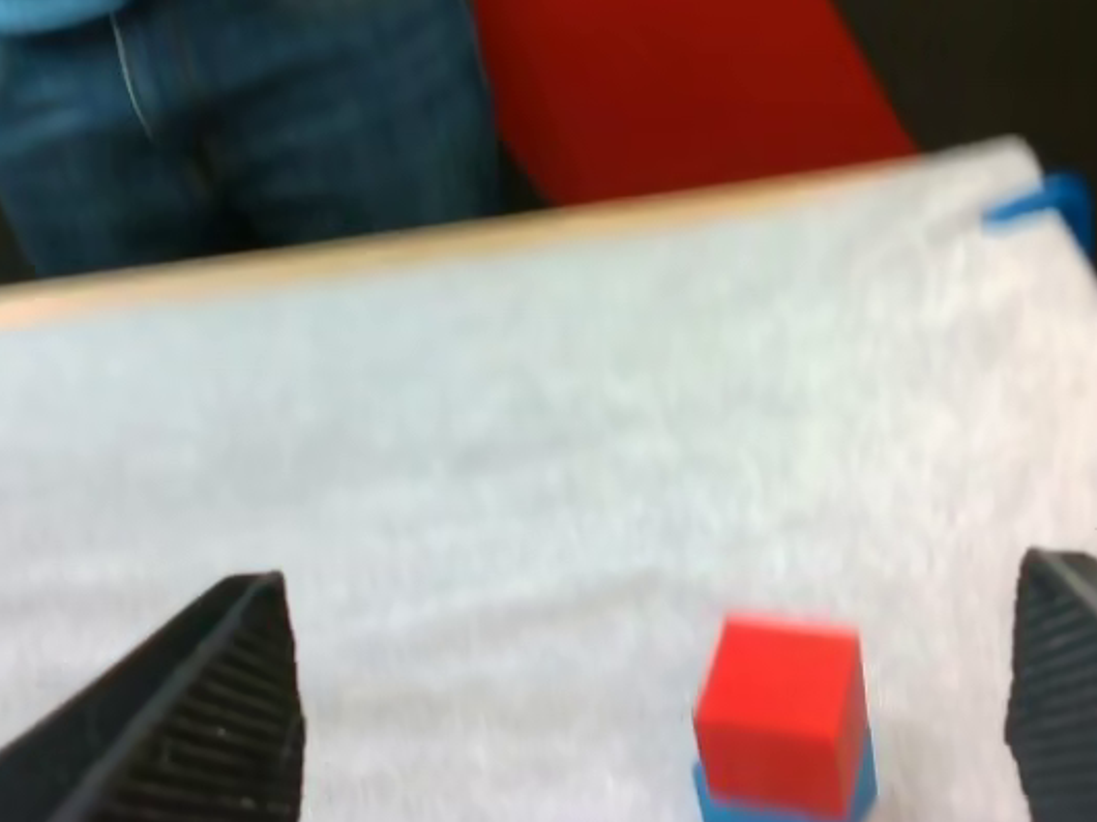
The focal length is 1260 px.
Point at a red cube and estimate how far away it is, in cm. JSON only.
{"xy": [783, 715], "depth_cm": 33.8}
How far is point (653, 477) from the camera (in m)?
0.543
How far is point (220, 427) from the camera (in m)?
0.642
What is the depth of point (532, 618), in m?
0.489
